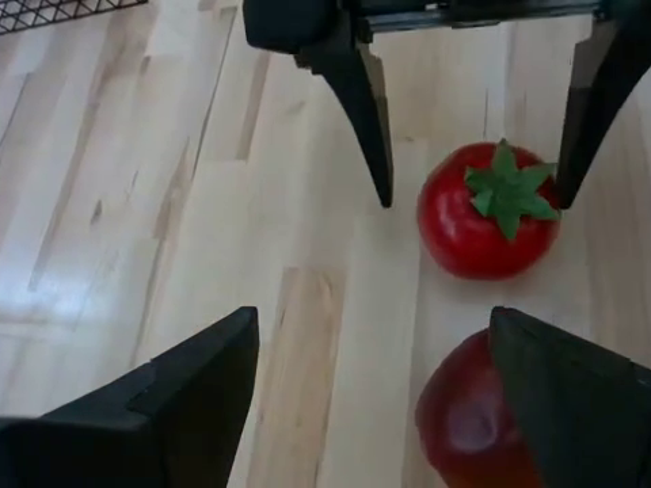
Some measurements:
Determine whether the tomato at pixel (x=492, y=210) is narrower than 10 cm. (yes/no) yes
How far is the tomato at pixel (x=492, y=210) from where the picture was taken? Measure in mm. 195 mm
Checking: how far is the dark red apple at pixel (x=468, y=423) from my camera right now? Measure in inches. 6.9 in
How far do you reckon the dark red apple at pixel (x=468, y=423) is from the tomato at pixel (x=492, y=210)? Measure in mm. 91 mm
